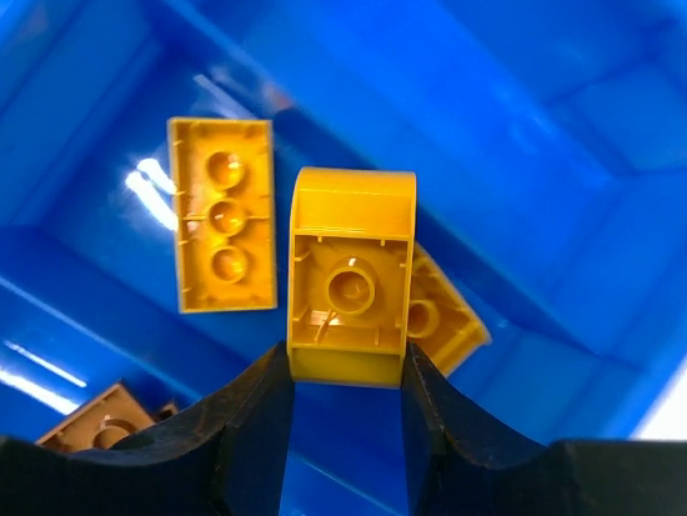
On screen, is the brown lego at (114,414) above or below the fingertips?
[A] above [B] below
B
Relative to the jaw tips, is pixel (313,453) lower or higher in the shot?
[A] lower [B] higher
A
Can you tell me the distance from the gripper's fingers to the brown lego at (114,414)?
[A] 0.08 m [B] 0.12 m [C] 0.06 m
A
